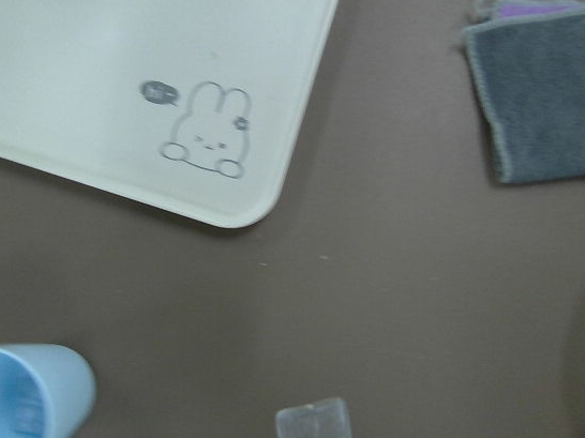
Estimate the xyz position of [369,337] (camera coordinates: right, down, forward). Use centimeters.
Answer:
(5.1, 7.9, 33.2)

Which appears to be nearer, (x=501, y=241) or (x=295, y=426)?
(x=295, y=426)

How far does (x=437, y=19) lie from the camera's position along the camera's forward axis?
359mm

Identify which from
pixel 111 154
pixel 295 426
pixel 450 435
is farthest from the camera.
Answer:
pixel 111 154

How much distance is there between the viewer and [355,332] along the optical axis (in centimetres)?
33.3

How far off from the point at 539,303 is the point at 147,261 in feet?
0.869

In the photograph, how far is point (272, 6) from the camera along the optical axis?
35.9 cm

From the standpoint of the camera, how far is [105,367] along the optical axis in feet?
1.083

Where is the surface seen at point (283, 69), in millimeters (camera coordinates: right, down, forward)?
(-7, -108, 354)

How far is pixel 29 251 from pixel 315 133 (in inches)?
8.52

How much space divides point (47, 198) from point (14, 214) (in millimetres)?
26

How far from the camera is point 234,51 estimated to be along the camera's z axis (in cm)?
35.5

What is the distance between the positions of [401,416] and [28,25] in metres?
0.383

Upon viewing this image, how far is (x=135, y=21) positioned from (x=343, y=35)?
0.502 feet

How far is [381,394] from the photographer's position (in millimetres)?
328

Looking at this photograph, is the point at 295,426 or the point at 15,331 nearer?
the point at 295,426

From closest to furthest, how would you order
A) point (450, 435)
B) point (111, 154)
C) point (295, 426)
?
1. point (295, 426)
2. point (450, 435)
3. point (111, 154)

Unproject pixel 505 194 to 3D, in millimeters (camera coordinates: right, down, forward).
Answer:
(145, -17, 344)

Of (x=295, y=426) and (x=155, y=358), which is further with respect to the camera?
(x=155, y=358)

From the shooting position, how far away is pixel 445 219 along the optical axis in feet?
1.122

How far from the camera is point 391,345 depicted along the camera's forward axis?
332 mm

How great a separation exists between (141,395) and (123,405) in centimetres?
1.4

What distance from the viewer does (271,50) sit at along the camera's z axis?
0.355 metres
